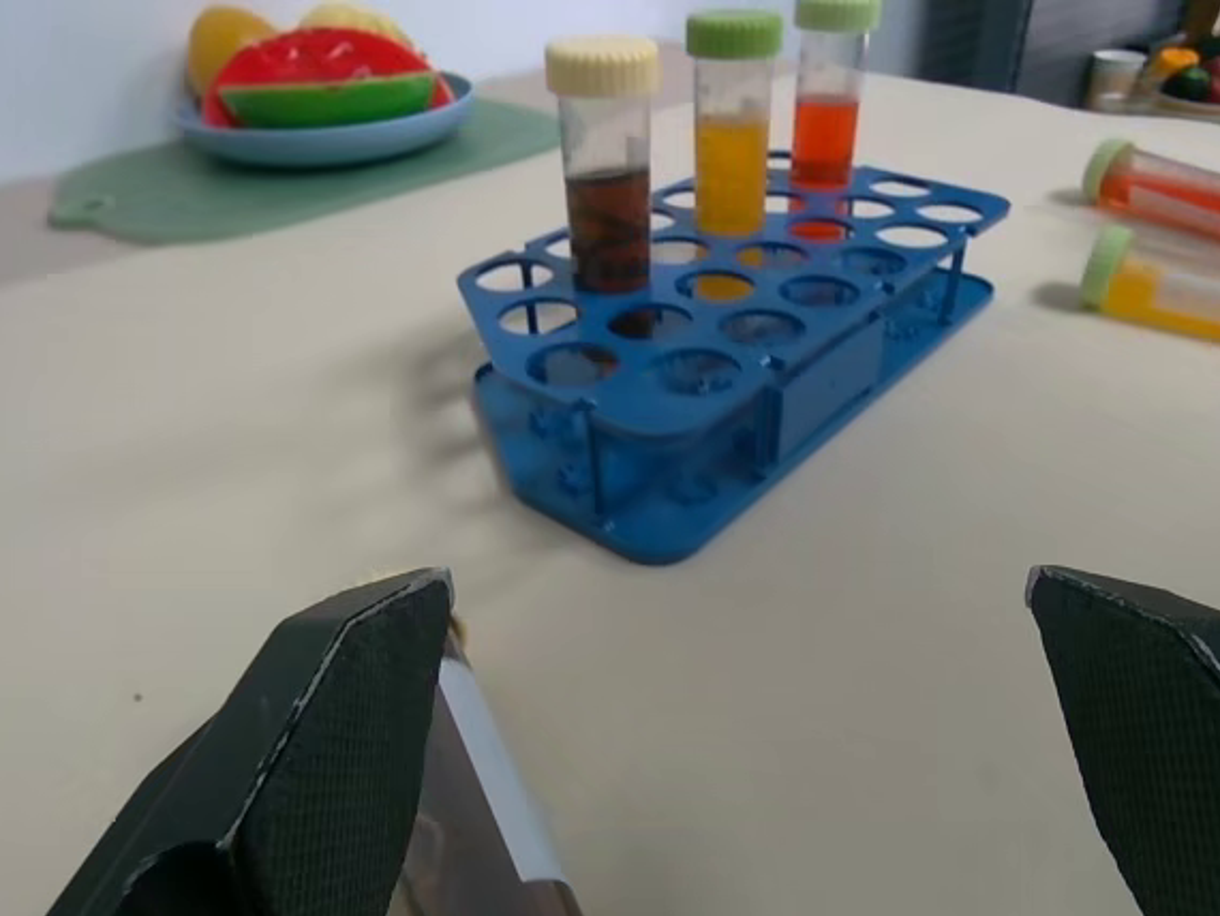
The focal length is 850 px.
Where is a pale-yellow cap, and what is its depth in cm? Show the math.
Pixel: (585, 65)
Opposite edges: (546, 66), (658, 66)
Apparent span = 658 - 546 = 112 px
Real span ~ 3.3 cm
Distance = focal length * real span / apparent span = 850 * 3.3 / 112 = 25.0 cm
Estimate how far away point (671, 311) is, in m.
0.28
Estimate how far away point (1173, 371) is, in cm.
33.6
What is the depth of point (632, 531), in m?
0.25
